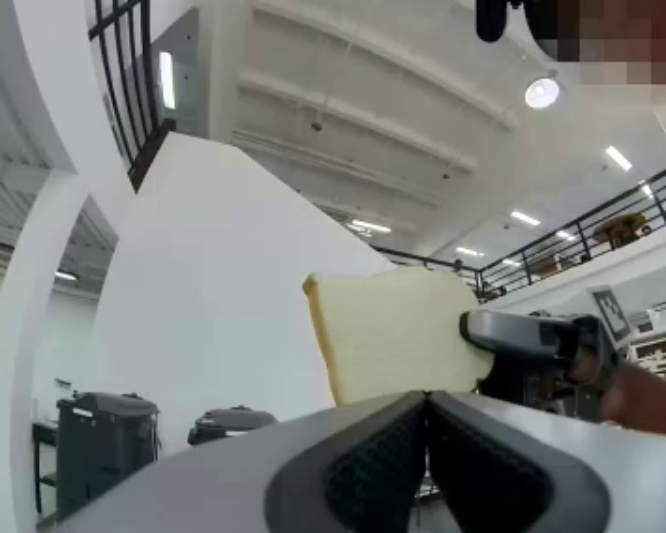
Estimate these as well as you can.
Prompt: Camera distance of the point at column 244, row 244? (in metres) A rough figure will do. Format: JSON
Response: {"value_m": 2.8}

Prompt: the camera and the point at column 599, row 271 more than 1.2 m apart? Format: JSON
Response: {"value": true}

Prompt: Which one is more in the foreground, the point at column 344, row 51 or the point at column 550, row 211? Format: JSON
Response: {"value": "point at column 344, row 51"}

Prompt: What's the distance from my viewpoint to the point at column 194, row 226? (in metres) A rough figure will do. Format: JSON
Response: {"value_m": 2.7}

